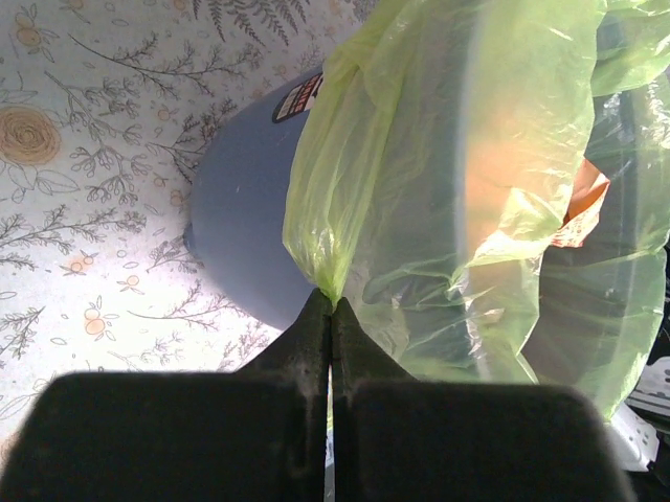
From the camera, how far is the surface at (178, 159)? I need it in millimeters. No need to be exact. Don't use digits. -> three hundred thirty-eight millimetres
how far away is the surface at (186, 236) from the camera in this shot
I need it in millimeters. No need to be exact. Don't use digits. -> three hundred forty-three millimetres
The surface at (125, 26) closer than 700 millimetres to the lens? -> yes
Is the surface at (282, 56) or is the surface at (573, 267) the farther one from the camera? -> the surface at (282, 56)
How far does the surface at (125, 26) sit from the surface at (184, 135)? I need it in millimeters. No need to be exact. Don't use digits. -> eighty-seven millimetres
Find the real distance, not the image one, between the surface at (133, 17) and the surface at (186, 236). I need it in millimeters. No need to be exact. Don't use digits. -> one hundred seventy-three millimetres
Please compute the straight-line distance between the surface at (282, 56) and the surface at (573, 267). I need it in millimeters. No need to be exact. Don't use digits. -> three hundred twenty-five millimetres
